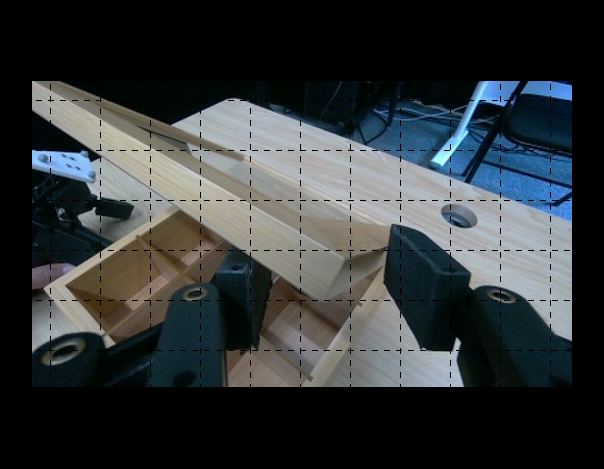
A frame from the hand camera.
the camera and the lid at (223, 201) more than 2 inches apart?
Yes.
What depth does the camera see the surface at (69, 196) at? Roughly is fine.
10 inches.
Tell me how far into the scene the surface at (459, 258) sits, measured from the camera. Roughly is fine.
14 inches.
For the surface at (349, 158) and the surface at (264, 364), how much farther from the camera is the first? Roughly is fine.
9 inches.
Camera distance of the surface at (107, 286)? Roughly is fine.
11 inches.
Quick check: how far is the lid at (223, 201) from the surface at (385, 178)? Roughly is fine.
16 inches.
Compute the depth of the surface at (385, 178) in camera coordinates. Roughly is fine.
18 inches.
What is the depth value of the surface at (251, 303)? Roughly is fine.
3 inches.
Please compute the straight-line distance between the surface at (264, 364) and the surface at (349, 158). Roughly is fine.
14 inches.
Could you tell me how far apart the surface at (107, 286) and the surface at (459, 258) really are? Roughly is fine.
16 inches.
